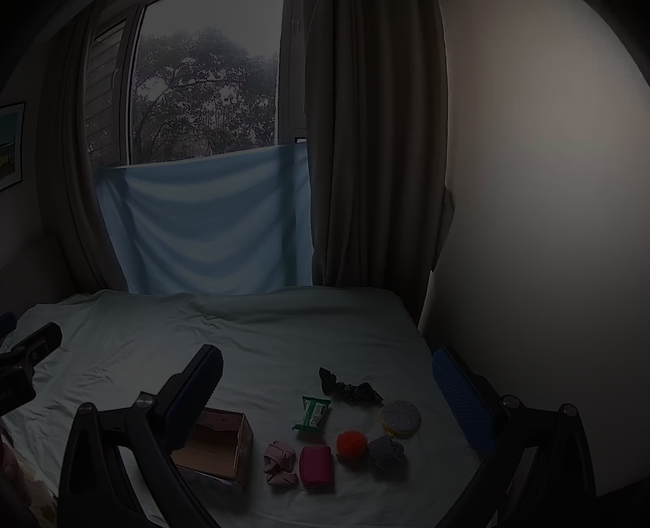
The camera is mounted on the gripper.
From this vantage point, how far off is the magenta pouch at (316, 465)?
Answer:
0.404 m
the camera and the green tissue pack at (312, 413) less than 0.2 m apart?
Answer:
nope
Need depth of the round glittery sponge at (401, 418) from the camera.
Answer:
0.514 m
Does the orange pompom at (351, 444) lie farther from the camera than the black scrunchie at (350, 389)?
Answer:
nope
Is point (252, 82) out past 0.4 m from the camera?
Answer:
yep
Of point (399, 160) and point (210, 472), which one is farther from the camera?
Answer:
point (399, 160)
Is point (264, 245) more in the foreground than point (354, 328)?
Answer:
nope
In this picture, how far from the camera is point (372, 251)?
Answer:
1.001 m
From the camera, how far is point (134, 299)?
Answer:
0.919 m
